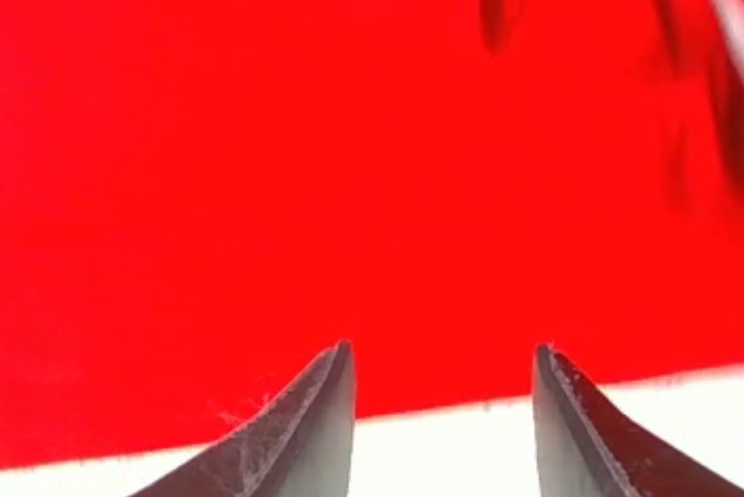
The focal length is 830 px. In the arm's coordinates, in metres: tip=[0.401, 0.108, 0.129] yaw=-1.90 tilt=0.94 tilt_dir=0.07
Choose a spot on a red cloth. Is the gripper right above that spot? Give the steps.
Red cloth: pixel (144, 125)
Where the gripper would land: (616, 315)
Offset right in the picture ≈ -0.193 m
Offset up in the picture ≈ 0.067 m
Picture right, in the arm's axes = (cos(yaw), sin(yaw)) = (cos(-1.90), sin(-1.90)) = (-0.323, -0.946)
Picture up, in the arm's axes = (-sin(yaw), cos(yaw)) = (0.946, -0.323)
Move = offset right × picture right + offset up × picture up = -0.193 × (-0.323, -0.946) + 0.067 × (0.946, -0.323) = (0.126, 0.161) m
Target = tip + move = (0.401, 0.108) + (0.126, 0.161) = (0.527, 0.269) m
Distance to move = √(0.126² + 0.161²) = 0.204 m
Lined up (within 0.02 m)? 0.204 ≥ 0.02, so no
